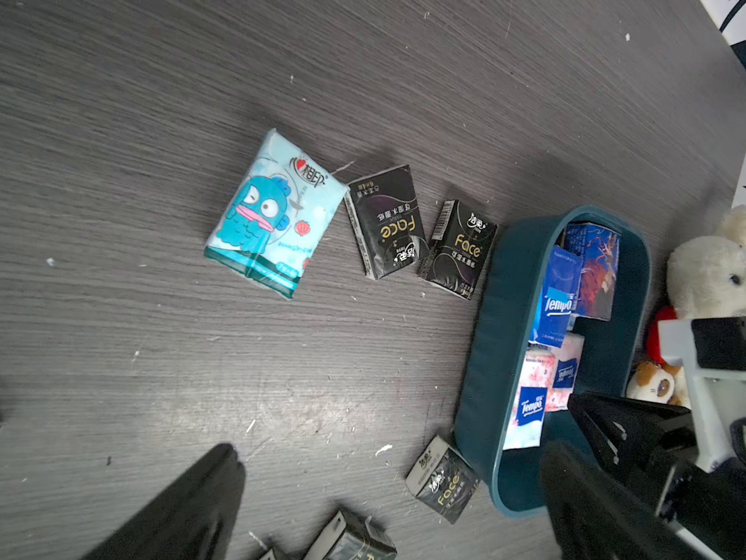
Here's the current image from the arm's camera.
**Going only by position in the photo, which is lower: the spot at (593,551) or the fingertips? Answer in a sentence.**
In the photo, the spot at (593,551) appears lower than the fingertips.

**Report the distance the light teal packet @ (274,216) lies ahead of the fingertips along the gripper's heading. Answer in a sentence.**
Along the tool axis, the light teal packet @ (274,216) sits beyond the tool tip by 111 millimetres.

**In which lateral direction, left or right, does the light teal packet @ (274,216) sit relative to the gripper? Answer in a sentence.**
Measured against the claw, the light teal packet @ (274,216) lies left.

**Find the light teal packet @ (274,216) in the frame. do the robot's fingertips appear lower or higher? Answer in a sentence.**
In the frame, the robot's fingertips appear lower than the light teal packet @ (274,216).

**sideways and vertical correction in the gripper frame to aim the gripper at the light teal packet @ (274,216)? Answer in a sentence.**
To center the light teal packet @ (274,216) on the tool axis, the gripper moves 61 millimetres to the left and 37 millimetres up.

